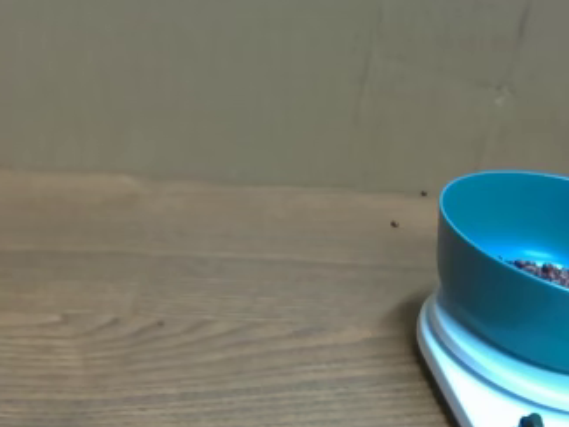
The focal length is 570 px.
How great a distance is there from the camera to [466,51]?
1.941 feet

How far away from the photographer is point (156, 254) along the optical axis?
468 mm

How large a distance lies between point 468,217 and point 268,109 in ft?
0.835

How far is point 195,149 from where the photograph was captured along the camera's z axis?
1.984 ft

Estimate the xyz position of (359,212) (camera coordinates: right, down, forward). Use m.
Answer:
(0.075, 0.000, 0.592)

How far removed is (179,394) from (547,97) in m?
0.501

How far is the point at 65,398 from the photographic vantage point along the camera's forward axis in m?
0.313

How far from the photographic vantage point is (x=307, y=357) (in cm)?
37.4

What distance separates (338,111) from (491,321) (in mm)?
328

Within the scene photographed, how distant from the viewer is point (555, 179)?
0.429 meters

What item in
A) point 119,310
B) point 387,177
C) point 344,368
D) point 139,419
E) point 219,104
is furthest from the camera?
point 387,177

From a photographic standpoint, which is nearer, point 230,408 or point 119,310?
point 230,408

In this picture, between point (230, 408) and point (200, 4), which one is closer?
point (230, 408)

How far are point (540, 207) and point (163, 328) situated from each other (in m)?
0.287

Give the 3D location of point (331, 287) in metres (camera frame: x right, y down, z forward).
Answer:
(0.037, 0.060, 0.457)

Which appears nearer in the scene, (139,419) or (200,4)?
(139,419)

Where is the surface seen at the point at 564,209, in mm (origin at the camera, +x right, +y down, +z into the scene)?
(203, -2, 431)

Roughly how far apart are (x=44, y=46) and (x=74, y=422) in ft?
1.264

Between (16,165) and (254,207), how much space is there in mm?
260

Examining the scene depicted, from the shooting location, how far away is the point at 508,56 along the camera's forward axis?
1.967 feet

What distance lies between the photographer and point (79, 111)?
0.572 metres

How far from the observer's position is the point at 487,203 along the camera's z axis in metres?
0.428

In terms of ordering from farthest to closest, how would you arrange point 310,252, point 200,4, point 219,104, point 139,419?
point 219,104 > point 200,4 > point 310,252 > point 139,419
